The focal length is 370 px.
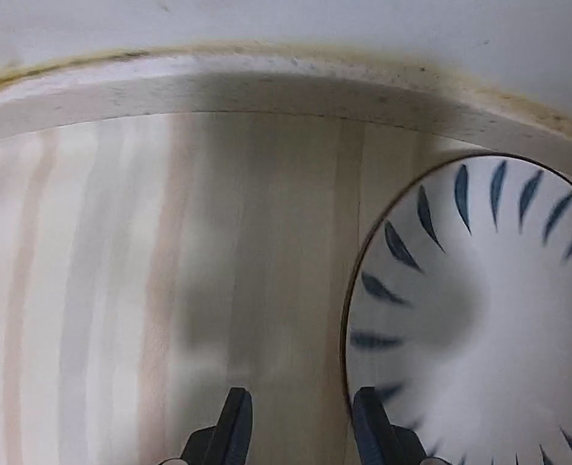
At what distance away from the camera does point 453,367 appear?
0.168m

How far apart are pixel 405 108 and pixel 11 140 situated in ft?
0.833

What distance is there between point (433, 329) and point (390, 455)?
11.0 centimetres

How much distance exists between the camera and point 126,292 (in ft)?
0.567

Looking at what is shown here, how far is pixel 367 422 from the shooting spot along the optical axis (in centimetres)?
8.8

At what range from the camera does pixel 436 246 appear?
0.585ft

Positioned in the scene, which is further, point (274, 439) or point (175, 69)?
point (175, 69)

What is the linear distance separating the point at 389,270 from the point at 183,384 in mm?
111

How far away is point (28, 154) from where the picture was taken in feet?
0.641

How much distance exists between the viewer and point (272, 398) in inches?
6.33

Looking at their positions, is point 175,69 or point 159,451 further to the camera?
point 175,69

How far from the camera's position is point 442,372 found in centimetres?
16.6

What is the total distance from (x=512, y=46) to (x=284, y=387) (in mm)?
212

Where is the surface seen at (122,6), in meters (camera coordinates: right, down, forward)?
(-0.082, -0.119, 0.151)

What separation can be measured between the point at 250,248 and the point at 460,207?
113mm

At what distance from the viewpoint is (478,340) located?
0.174m

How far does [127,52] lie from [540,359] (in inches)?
11.52

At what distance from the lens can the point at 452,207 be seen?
18.2 centimetres

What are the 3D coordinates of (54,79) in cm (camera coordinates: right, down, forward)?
(-13.7, -9.8, 17.8)

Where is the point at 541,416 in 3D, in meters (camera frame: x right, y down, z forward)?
(0.150, 0.100, 0.158)
